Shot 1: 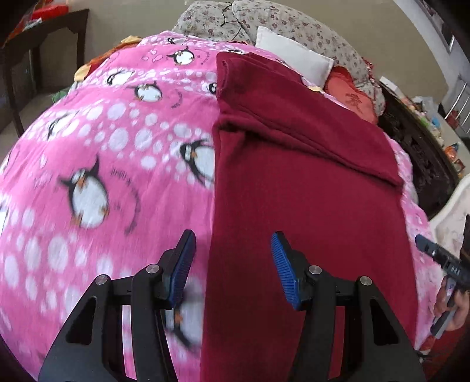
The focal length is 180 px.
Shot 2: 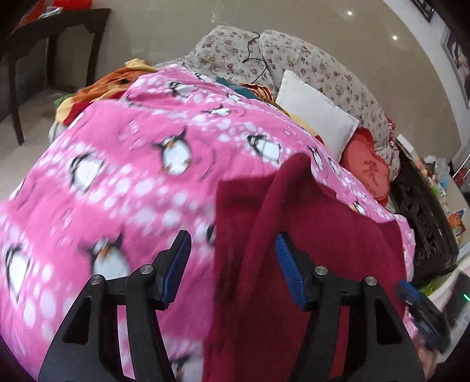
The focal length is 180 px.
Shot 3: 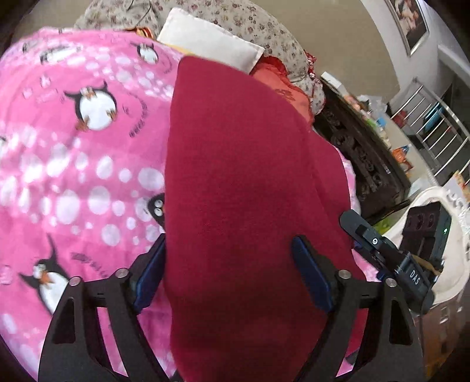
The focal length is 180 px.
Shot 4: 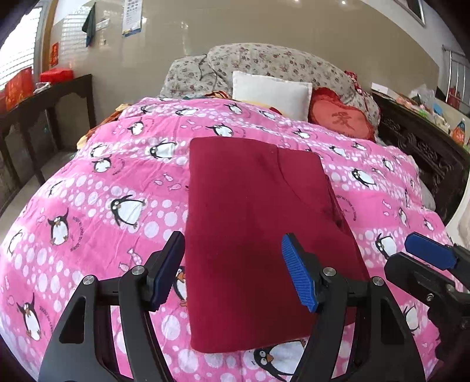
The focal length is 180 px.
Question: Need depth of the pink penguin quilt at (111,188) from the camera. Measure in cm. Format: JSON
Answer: {"answer_cm": 22.8}

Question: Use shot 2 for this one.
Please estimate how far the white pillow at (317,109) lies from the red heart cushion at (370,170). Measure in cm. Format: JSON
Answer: {"answer_cm": 40.6}

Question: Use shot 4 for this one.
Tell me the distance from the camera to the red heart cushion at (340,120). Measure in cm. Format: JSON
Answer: {"answer_cm": 73.7}

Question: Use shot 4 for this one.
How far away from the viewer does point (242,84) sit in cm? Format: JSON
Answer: {"answer_cm": 76.5}

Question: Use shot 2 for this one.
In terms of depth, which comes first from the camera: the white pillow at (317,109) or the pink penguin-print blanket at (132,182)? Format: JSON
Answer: {"answer": "pink penguin-print blanket"}

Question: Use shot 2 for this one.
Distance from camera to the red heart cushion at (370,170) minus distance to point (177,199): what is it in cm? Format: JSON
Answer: {"answer_cm": 51.7}

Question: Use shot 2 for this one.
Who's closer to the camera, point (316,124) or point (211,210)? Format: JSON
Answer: {"answer": "point (211,210)"}

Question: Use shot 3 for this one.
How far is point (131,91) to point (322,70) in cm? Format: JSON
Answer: {"answer_cm": 147.5}

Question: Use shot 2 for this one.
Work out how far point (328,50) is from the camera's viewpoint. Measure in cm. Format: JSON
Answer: {"answer_cm": 67.4}

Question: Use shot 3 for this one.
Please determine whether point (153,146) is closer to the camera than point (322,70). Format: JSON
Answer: {"answer": true}

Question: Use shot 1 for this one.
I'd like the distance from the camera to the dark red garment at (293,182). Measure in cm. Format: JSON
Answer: {"answer_cm": 18.5}

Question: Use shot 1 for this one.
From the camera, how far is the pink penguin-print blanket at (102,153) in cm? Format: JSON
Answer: {"answer_cm": 12.0}

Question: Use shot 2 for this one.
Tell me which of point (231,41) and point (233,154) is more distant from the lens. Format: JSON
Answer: {"answer": "point (231,41)"}

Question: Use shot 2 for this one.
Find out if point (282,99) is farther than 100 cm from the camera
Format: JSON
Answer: {"answer": false}

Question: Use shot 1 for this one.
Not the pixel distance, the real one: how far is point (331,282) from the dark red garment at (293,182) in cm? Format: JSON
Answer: {"answer_cm": 13.2}

